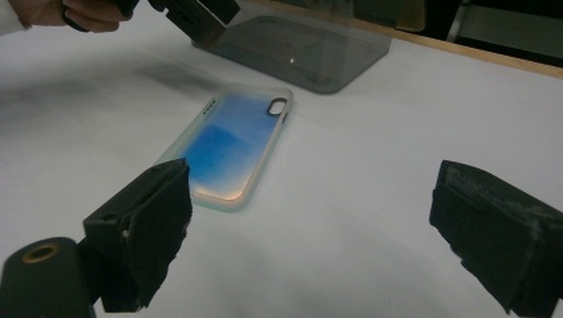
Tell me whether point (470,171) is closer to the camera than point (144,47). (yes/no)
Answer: yes
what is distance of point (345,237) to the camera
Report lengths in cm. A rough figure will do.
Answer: 18
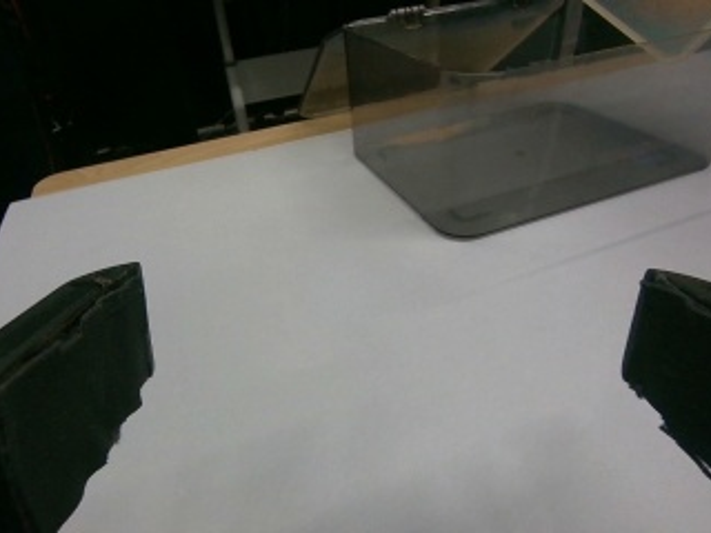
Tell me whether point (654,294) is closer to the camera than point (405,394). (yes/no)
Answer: yes
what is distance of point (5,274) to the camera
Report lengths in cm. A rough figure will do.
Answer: 30
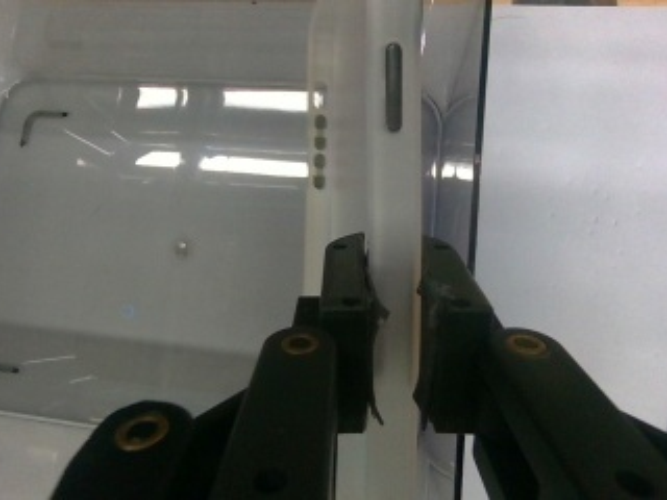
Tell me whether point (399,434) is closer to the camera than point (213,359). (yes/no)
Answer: yes
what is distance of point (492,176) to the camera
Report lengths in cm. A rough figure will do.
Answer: 19
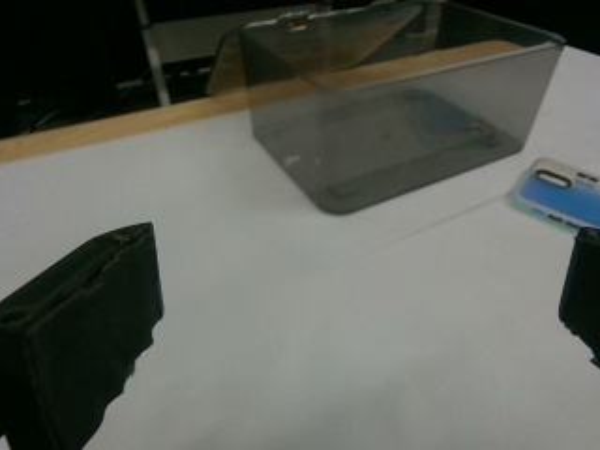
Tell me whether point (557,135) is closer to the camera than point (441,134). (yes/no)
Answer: no
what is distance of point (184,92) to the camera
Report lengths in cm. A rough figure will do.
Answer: 198
